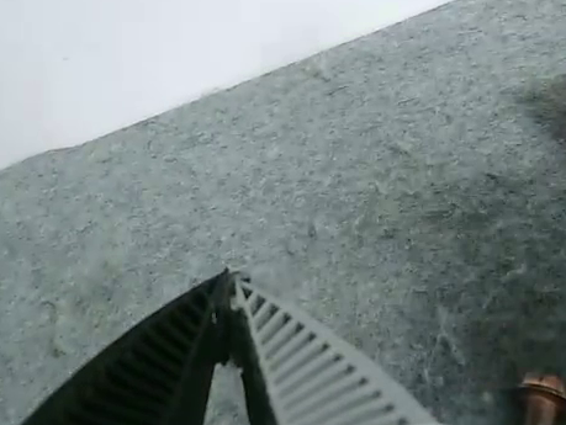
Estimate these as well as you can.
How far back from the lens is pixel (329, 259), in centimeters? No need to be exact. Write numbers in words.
twenty-seven centimetres
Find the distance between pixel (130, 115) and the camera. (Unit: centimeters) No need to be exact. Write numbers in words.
forty-four centimetres
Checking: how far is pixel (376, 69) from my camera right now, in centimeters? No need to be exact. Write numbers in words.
forty centimetres
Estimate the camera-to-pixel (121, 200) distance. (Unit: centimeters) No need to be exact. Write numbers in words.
thirty-six centimetres
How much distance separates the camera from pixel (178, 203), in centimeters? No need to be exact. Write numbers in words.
thirty-four centimetres
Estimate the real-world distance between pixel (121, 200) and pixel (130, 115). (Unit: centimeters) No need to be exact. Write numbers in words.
eleven centimetres
